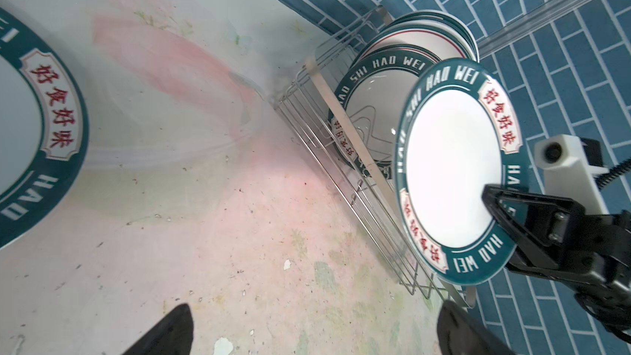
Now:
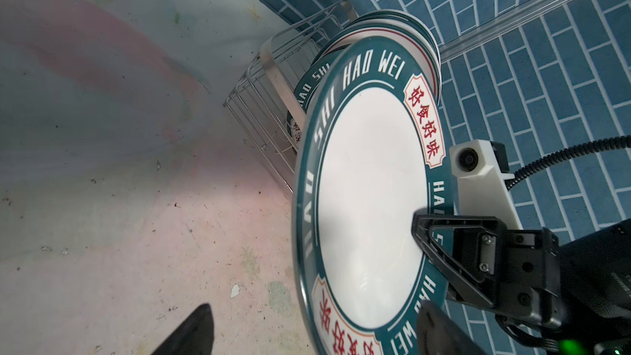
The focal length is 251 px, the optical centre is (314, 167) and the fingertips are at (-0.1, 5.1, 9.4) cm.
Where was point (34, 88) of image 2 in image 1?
[147, 101]
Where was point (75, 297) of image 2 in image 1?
[176, 252]
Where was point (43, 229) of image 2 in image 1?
[155, 202]
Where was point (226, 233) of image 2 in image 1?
[279, 215]
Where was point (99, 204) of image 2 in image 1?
[188, 186]
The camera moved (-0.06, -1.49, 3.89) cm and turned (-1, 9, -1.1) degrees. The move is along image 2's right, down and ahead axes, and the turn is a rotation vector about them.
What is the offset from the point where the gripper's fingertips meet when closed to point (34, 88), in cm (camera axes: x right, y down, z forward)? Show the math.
Same point in image 1: (147, 101)
Lens distortion: small
With the camera's turn undone = (147, 101) rotated by (1, -9, 1.1) degrees = (83, 83)
Shift in x = 83 - 34 = 49 px
Pixels from centre = 83 - 314 = -231 px
Depth = (focal length × move right - pixels from centre × move ahead) / shift = (251 × (-0.06) - (-231) × 3.89) / 49 = (-15.06 - (-898.59)) / 49 = 883.53 / 49 = 18.0 cm
Right of the camera ≈ -20.1 cm
Down from the camera ≈ -5.4 cm
From the fingertips = (right, down, depth) - fingertips = (-20.1, -5.4, 18.0) - (-0.1, 5.1, 9.4) = (-20.0, -10.5, 8.6) cm
Between the fingers? no
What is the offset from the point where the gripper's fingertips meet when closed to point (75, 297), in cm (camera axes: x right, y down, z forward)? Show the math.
Same point in image 1: (176, 252)
Lens distortion: small
With the camera's turn undone = (176, 252) rotated by (1, -9, 1.1) degrees = (119, 253)
Shift in x = 119 - 75 = 44 px
Pixels from centre = 119 - 314 = -195 px
Depth = (focal length × move right - pixels from centre × move ahead) / shift = (251 × (-0.06) - (-195) × 3.89) / 44 = (-15.06 - (-758.55)) / 44 = 743.49 / 44 = 16.9 cm
Right of the camera ≈ -16.2 cm
Down from the camera ≈ 8.1 cm
From the fingertips = (right, down, depth) - fingertips = (-16.2, 8.1, 16.9) - (-0.1, 5.1, 9.4) = (-16.1, 3.0, 7.5) cm
Between the fingers? no
